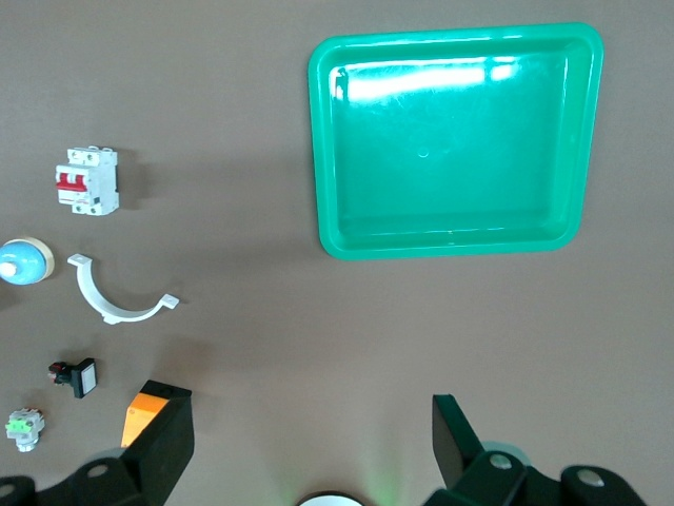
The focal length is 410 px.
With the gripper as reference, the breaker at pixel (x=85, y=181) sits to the left.
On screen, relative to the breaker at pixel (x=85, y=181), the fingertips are lower.
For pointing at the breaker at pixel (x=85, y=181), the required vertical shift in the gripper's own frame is up.
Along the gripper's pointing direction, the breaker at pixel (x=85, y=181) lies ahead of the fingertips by 32 cm.
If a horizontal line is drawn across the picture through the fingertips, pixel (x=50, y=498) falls below it.
